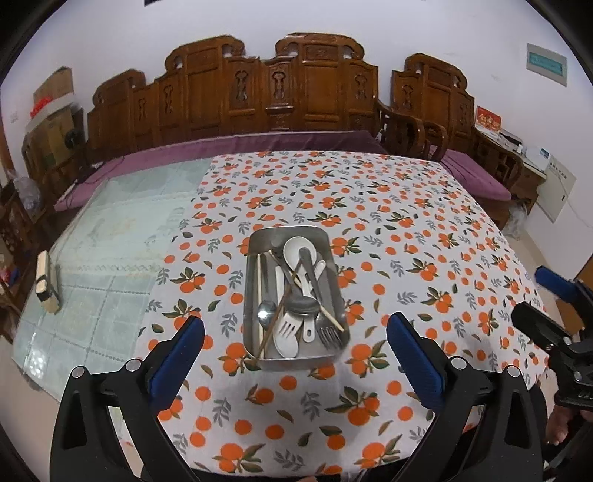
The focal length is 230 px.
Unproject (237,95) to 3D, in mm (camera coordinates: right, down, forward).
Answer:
(-343, -918, 1078)

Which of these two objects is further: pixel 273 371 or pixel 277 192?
pixel 277 192

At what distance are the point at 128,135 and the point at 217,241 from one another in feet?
4.839

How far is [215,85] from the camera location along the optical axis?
40.48 inches

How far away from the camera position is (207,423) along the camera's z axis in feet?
0.669

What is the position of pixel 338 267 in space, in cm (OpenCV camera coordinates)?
(7.2, 2.5, 37.6)

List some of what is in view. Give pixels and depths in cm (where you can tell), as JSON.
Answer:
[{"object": "white spork", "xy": [289, 322], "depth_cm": 28.7}, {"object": "metal spoon", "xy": [266, 313], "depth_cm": 31.2}, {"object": "rectangular metal tray", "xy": [255, 297]}, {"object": "orange-print tablecloth", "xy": [389, 230], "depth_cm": 44.1}, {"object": "small box", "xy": [46, 282]}]

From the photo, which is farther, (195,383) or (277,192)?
(277,192)

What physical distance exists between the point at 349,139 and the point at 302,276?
1.045 meters

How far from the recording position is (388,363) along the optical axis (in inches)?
10.31

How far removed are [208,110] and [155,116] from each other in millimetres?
393

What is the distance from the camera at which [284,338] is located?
0.920 ft

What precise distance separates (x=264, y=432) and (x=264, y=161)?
671mm

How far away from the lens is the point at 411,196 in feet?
1.758

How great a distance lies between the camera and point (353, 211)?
0.482 m

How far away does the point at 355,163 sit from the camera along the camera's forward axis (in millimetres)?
656

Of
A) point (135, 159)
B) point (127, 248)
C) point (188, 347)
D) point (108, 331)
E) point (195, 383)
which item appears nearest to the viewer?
point (188, 347)

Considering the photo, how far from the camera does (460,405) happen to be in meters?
0.044
